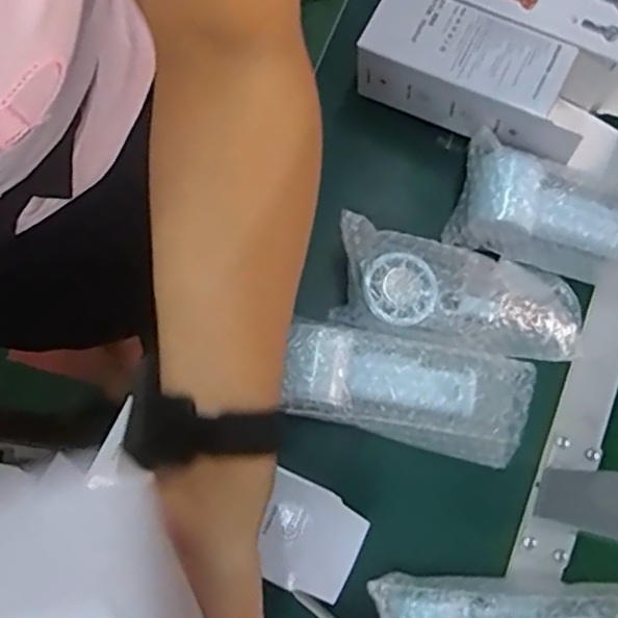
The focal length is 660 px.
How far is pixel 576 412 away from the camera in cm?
54.1

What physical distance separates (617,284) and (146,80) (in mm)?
403

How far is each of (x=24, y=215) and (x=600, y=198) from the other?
43.4 centimetres

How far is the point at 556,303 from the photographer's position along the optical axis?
1.715 feet

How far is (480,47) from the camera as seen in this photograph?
1.707ft

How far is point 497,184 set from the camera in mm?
516

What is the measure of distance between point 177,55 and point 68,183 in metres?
0.155

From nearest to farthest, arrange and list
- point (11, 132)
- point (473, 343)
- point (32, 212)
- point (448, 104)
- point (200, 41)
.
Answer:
point (11, 132) < point (200, 41) < point (32, 212) < point (473, 343) < point (448, 104)

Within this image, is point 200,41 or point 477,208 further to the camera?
point 477,208

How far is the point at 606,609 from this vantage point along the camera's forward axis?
0.445 metres

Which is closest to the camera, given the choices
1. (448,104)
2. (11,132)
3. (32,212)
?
(11,132)

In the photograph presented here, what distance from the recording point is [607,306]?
1.788ft

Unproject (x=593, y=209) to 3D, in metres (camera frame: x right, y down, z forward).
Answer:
(0.222, -0.078, 0.513)

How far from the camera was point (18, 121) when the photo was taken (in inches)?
8.74

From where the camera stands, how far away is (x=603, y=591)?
1.506 feet

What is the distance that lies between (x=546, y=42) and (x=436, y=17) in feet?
0.296

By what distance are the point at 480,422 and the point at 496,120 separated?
0.800 ft

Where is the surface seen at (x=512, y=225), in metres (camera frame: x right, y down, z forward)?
(0.159, -0.066, 0.514)

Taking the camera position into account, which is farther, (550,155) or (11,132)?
(550,155)

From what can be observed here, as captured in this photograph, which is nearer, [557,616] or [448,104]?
[557,616]

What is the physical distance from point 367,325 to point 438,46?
0.235 meters

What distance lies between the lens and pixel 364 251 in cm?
49.9

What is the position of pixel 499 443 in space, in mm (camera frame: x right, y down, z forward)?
(145, 103, 500)
